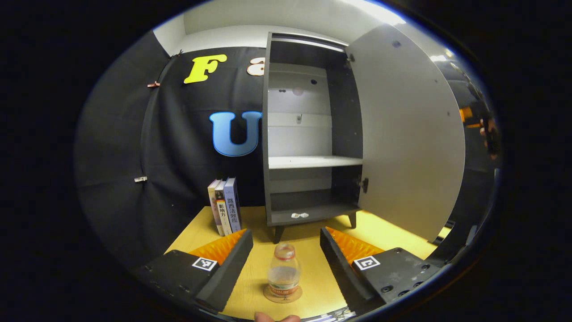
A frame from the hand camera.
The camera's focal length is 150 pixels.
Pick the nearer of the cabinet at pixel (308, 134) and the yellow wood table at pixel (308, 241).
the yellow wood table
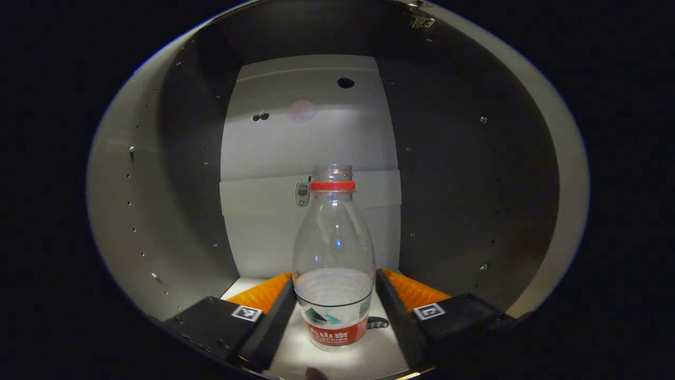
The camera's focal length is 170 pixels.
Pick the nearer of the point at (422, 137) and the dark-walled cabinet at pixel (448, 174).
the dark-walled cabinet at pixel (448, 174)
